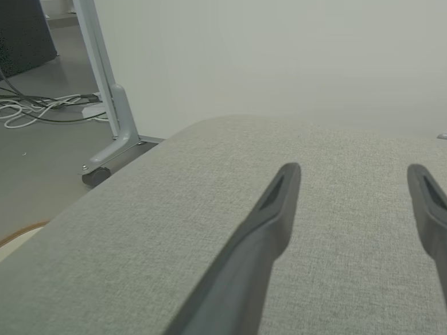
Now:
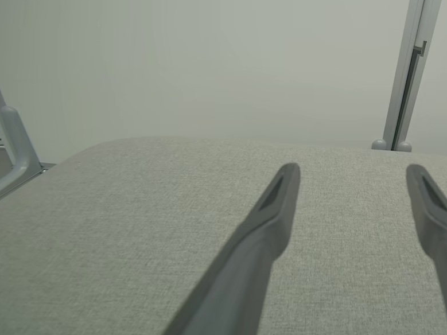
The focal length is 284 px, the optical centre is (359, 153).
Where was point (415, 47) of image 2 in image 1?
out of view
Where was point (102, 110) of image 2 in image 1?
[196, 92]
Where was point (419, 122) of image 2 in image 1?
out of view
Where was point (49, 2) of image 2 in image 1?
out of view
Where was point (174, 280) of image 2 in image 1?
[301, 231]
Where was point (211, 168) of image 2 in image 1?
[309, 144]
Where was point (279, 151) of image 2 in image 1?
[364, 134]
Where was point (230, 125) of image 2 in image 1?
[305, 111]
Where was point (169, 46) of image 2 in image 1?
[258, 36]
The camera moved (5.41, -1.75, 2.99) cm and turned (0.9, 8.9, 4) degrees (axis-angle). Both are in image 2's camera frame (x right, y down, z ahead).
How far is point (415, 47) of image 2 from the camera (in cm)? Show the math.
Same point in image 1: out of view, so can't triangulate
Depth by eye ≈ 68.1 cm
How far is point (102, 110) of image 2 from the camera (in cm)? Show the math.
Same point in image 1: (196, 92)
Lens distortion: too large to triangulate
Depth by eye ≈ 73.1 cm
